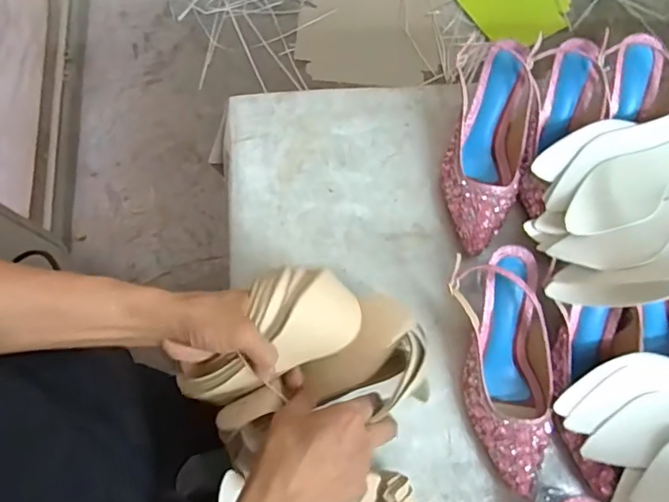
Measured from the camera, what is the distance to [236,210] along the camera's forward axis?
2.017ft

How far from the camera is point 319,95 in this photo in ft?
2.143

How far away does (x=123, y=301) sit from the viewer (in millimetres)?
404

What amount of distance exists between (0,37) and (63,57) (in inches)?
7.78

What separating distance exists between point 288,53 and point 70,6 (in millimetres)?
607

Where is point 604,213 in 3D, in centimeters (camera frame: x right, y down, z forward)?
(27.5, -3.9, 53.9)

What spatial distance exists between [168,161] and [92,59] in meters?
0.353

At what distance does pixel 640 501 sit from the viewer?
1.473 ft

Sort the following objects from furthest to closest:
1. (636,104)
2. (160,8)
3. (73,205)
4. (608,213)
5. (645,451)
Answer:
1. (160,8)
2. (73,205)
3. (636,104)
4. (608,213)
5. (645,451)

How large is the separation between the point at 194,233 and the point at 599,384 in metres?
1.019

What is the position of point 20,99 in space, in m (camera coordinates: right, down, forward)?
(-0.836, -0.402, 1.406)

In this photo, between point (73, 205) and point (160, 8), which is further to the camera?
point (160, 8)

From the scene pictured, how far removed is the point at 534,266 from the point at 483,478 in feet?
0.728

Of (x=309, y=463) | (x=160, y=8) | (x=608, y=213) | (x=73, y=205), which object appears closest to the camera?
(x=309, y=463)

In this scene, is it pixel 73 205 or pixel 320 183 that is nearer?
pixel 320 183

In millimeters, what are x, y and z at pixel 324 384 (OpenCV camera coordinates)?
(-9, 122, 480)

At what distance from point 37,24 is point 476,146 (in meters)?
1.356

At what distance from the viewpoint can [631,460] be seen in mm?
483

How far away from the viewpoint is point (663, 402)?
50.5 centimetres

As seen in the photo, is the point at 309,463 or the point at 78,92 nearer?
the point at 309,463

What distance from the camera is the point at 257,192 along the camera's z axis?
0.616 metres

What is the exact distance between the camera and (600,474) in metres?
0.515

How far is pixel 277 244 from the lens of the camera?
608mm
